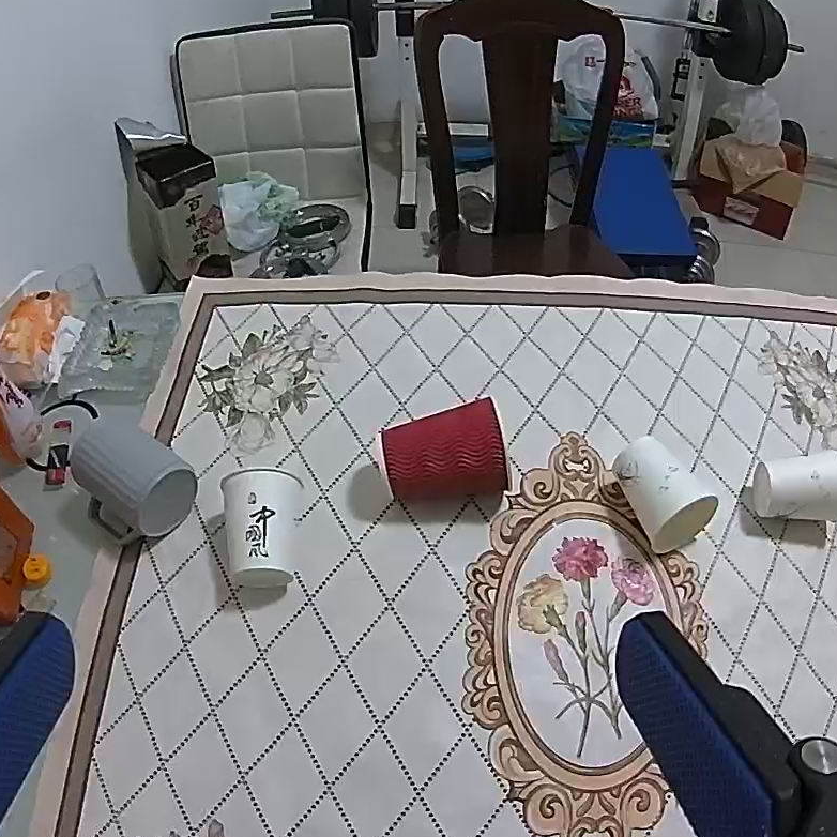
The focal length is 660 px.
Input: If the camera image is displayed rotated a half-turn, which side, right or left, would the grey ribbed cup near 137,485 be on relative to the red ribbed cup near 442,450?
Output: right
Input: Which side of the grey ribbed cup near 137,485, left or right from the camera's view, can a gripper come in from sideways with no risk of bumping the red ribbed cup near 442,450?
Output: left
